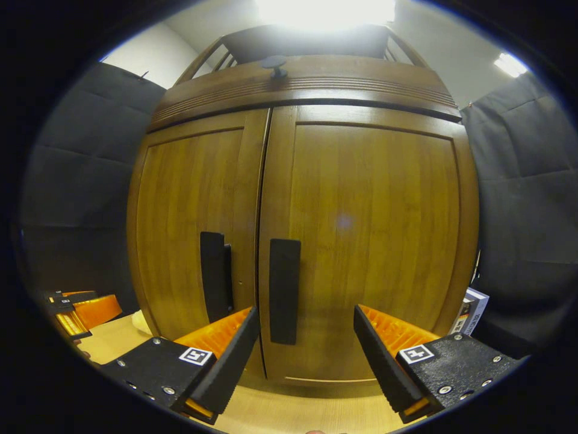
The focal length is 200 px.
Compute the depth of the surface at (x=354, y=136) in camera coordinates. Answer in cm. 20.0 centimeters
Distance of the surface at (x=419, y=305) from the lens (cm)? 17.4 centimeters
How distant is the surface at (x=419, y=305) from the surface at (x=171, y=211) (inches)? 14.6 inches
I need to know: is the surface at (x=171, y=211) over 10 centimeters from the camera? yes
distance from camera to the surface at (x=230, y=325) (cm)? 11.5 centimeters
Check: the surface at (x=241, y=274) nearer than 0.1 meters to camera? no
